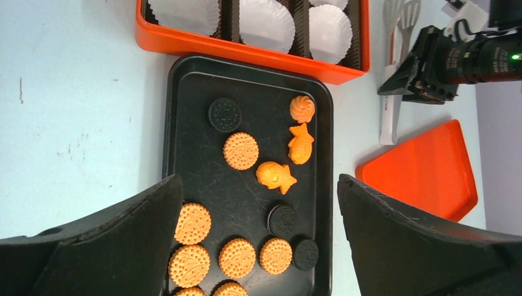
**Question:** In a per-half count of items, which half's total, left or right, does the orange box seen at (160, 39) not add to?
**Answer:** Right.

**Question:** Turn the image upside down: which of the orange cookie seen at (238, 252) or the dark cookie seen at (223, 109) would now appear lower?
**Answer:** The dark cookie.

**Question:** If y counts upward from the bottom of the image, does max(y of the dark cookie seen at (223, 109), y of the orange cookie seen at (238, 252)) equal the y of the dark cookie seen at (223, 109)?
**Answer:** Yes.

